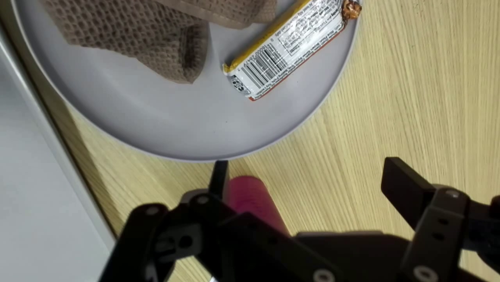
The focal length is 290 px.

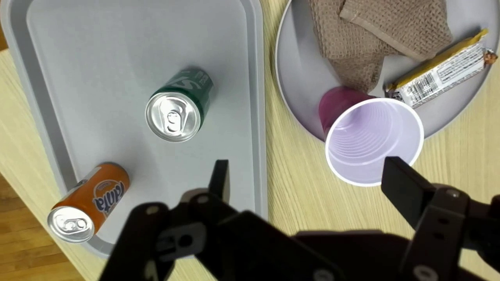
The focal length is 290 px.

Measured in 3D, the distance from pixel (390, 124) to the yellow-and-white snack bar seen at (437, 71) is 0.093 meters.
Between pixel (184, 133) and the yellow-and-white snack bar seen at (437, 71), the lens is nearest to pixel (184, 133).
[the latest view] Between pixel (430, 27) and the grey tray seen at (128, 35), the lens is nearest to pixel (430, 27).
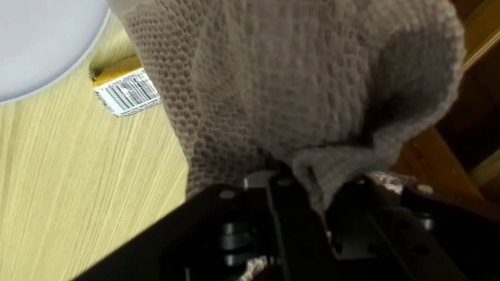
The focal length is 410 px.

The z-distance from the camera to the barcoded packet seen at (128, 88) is 0.299 meters.
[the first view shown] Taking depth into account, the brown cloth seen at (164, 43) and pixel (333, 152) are 0.220 meters apart.
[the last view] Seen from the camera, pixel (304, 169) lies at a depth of 0.131 meters.
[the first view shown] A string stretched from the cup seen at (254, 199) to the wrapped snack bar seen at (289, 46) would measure 0.151 meters.
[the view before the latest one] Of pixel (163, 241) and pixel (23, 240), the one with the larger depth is pixel (23, 240).
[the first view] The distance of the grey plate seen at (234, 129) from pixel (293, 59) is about 0.094 meters.
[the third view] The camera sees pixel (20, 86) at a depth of 0.301 meters.
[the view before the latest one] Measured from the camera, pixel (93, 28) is 0.345 meters away.
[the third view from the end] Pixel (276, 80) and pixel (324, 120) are 0.091 meters apart.
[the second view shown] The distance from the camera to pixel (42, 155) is 0.414 meters.
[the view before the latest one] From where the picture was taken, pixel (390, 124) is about 0.315 meters away.
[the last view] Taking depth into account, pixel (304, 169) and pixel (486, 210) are 0.049 meters apart.
